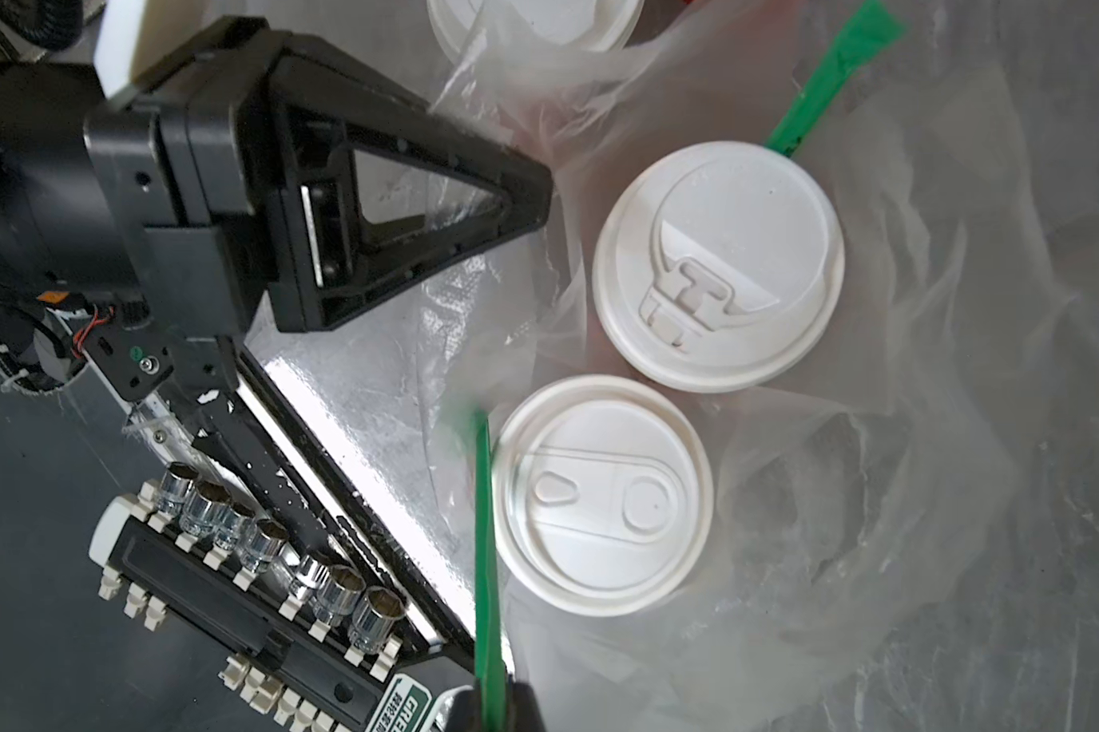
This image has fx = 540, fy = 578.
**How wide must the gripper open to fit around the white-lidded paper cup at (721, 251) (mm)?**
roughly 90 millimeters

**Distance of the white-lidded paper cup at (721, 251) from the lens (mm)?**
Somewhere near 201 millimeters.

